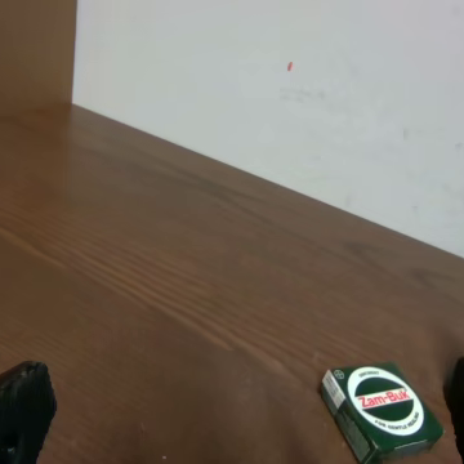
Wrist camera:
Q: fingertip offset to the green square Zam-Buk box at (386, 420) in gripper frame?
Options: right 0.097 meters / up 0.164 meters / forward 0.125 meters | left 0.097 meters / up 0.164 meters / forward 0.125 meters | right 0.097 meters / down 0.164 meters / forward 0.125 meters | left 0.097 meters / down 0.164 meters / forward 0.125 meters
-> right 0.097 meters / down 0.164 meters / forward 0.125 meters
